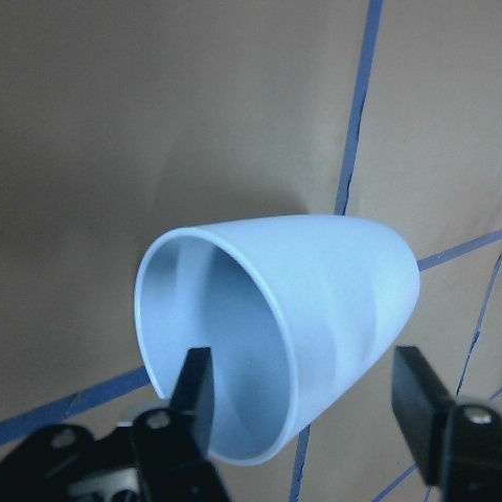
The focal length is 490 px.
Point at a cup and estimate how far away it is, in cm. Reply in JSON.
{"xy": [297, 300], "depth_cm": 14.6}
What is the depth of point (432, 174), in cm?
30.8
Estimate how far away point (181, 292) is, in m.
0.195
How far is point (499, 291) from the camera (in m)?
0.479
